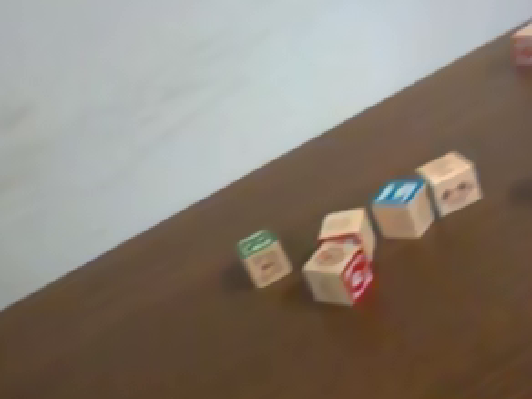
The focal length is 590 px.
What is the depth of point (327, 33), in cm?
60.4
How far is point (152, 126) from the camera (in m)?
0.60
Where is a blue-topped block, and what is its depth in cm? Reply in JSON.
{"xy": [399, 204], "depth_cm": 40.9}
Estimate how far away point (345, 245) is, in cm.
39.8
